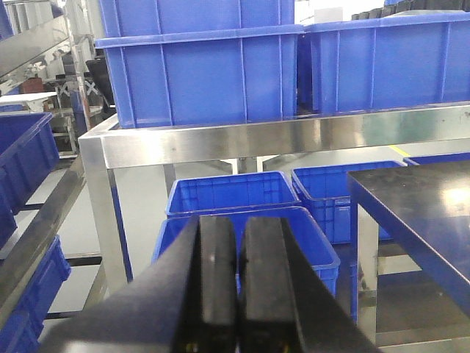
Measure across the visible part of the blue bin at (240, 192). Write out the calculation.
Physical span ≈ 42.1 cm
Opposite edges: (168, 199), (291, 188)
Span in pixels = √((291 - 168)² + (199 - 188)²) = 123 px
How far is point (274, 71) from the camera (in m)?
0.64
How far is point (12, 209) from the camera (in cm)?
90.1
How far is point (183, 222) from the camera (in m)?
1.05
